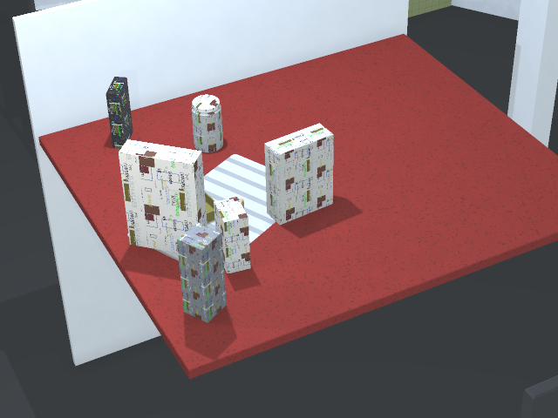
1. Which of the box near (201, 272) and the jar near (207, 124) is at the front, depth-wise?
Of the box near (201, 272) and the jar near (207, 124), the camera is closer to the box.
2. Estimate, in the real 3D scene, the distance from the box near (201, 272) to the jar near (207, 124). Give it in metres. No need to be exact.
The Euclidean distance from the box near (201, 272) to the jar near (207, 124) measures 0.7 m.
3. How much distance lies between the spot at (468, 140) and the spot at (272, 100), point to point, in metres? No need to be exact.
A straight line from the spot at (468, 140) to the spot at (272, 100) would be 0.6 m long.
4. closer to camera: the spot at (503, 322) or the spot at (192, 206)?
Looking at the spot at (503, 322) and the spot at (192, 206), the camera sits closer to the spot at (192, 206).
